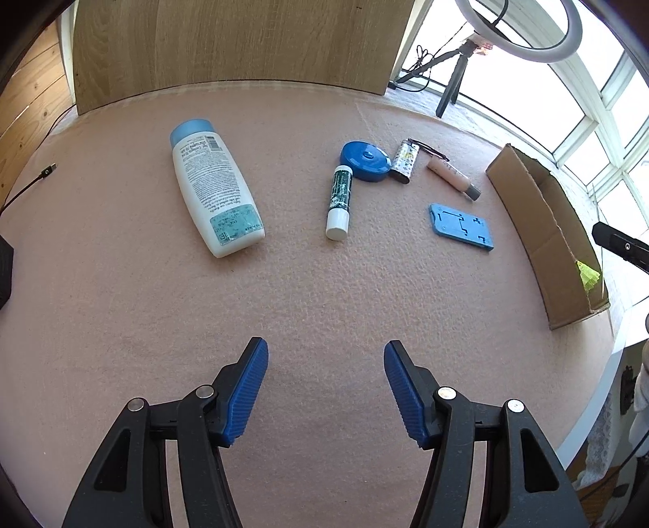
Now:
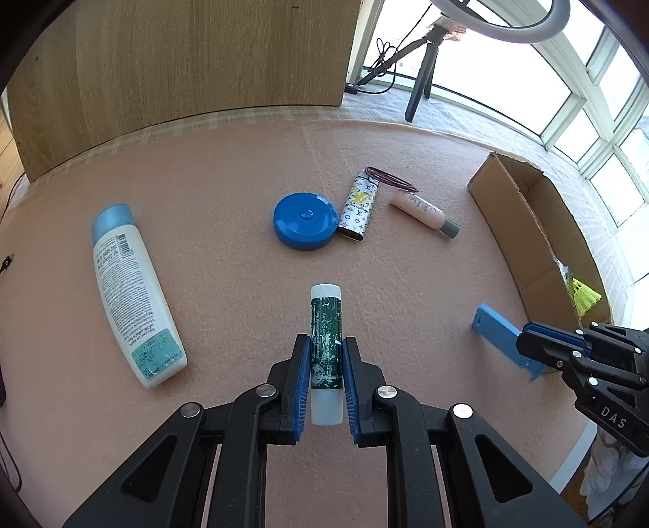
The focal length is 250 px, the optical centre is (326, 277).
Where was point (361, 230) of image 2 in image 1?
[408, 175]
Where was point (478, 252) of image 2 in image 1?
[495, 217]
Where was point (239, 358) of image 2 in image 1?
[310, 243]
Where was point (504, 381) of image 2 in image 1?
[521, 320]
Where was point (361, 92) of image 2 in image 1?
[399, 88]
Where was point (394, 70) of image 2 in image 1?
[428, 75]
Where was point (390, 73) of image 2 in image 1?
[424, 78]
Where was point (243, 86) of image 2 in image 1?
[307, 63]
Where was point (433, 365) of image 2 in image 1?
[465, 284]
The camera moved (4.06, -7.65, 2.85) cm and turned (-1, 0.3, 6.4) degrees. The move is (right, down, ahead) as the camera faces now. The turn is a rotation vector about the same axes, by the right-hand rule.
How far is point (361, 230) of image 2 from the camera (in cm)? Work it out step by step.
Same point in image 1: (408, 175)
Lens distortion: too large to triangulate
Depth by eye ~ 19.4 cm
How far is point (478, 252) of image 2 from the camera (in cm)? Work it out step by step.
Same point in image 1: (495, 217)
Lens distortion: too large to triangulate
Depth by eye ~ 22.7 cm
